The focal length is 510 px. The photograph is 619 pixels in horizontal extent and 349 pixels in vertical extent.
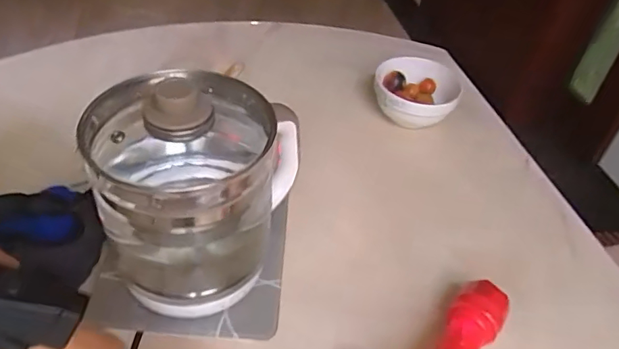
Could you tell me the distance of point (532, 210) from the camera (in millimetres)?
656

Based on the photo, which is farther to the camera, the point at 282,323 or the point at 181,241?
the point at 282,323

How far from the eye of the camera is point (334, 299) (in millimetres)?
537

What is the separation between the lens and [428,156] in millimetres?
752

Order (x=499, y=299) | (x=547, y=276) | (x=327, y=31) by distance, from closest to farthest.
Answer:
(x=499, y=299)
(x=547, y=276)
(x=327, y=31)

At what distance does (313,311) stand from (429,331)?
121 mm

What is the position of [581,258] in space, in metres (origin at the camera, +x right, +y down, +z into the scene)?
(0.325, 0.100, 0.608)

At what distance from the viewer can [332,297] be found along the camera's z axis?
54.0 cm

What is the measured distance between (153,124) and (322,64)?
0.543 m

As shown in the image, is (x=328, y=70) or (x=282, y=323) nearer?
(x=282, y=323)

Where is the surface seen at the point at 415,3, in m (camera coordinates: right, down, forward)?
(0.574, -0.924, 2.747)

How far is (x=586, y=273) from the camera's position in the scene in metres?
0.592

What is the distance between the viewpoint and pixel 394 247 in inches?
24.12

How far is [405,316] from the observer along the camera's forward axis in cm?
53.5

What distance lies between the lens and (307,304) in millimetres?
525

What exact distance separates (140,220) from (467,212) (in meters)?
0.428

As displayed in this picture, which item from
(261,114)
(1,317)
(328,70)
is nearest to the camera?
(1,317)

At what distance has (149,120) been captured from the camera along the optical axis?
1.264ft

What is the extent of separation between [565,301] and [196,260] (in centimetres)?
40.2

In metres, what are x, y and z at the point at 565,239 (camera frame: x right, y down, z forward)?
(0.314, 0.080, 0.624)

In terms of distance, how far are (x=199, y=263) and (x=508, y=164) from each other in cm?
47.8

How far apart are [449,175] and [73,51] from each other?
0.628 metres

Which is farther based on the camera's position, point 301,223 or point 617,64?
point 617,64
